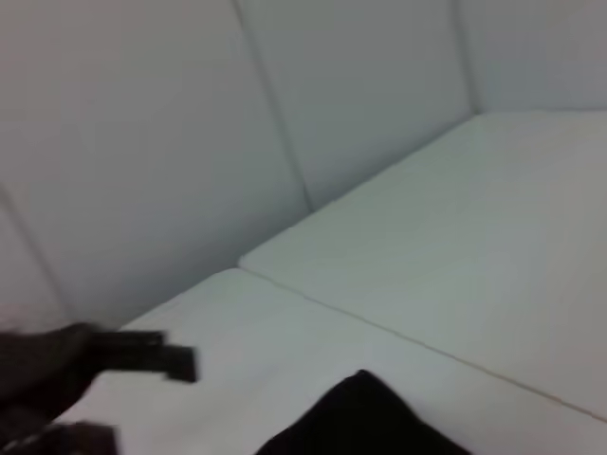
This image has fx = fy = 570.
the shirt @ (365, 422) depth from viewpoint = 0.43 meters
the point at (304, 170) depth from viewpoint = 0.90 meters
the point at (375, 48) depth from viewpoint = 0.92 meters
the point at (405, 105) depth from viewpoint = 0.98 meters
the point at (524, 231) depth from viewpoint = 0.65 meters
